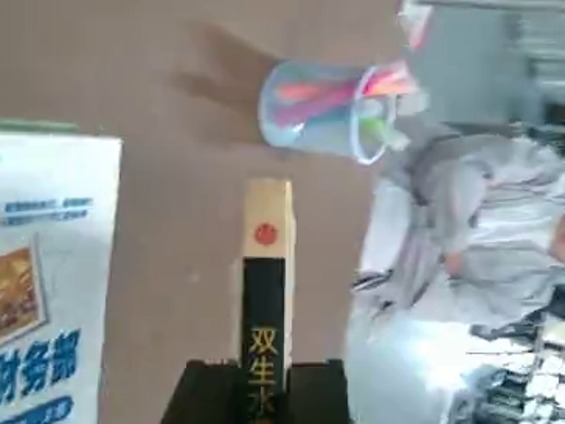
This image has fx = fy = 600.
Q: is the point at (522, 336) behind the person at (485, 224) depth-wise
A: yes
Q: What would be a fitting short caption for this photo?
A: Gripper reaching for a book beside a pen cup
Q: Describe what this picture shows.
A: A gripper's dark jaws are at a narrow black and cream book-like item on a brown surface, with a cup of colorful pens, a white and blue printed cover and a person in grey clothing nearby.
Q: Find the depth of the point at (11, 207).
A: 11.6 inches
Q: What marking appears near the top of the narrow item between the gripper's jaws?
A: There is a small round red emblem on its pale end.
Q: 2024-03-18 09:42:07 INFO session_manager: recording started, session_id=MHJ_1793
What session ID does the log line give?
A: MHJ_1793
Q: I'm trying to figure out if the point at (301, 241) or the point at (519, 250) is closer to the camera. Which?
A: the point at (301, 241)
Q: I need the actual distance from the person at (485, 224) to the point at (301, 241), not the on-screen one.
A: 31.4 inches
